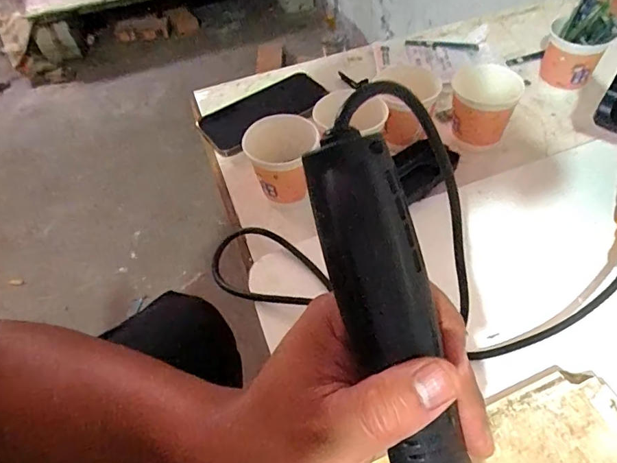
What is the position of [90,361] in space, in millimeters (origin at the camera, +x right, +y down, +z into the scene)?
(-144, 86, 308)

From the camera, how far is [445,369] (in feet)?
0.51

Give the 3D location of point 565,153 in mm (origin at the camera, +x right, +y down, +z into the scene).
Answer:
(269, -81, 445)

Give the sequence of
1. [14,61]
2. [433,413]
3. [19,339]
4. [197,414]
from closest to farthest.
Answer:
[433,413], [197,414], [19,339], [14,61]

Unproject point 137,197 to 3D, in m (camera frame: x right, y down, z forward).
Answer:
(-0.538, -0.111, 1.431)

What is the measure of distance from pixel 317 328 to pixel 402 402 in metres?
0.06

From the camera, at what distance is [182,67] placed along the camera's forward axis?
192.4cm

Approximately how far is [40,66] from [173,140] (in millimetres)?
656

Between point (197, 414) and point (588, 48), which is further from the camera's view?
point (588, 48)

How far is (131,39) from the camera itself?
6.270 ft

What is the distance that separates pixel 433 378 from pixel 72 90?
6.212 ft

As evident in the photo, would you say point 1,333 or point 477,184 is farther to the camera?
point 477,184

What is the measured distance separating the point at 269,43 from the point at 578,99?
156.2 centimetres

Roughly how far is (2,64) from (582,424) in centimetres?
204.2

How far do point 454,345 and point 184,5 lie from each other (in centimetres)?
232.2

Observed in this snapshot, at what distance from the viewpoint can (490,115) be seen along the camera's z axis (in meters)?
0.43

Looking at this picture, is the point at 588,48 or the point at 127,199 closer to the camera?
the point at 588,48

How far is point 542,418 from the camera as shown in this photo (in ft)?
0.95

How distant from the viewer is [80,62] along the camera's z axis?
1.78 meters

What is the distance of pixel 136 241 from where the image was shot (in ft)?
4.37

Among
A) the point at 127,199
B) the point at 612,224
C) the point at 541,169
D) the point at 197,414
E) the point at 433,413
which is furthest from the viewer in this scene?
the point at 127,199

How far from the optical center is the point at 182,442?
0.23 meters

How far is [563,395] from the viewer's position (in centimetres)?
29.8
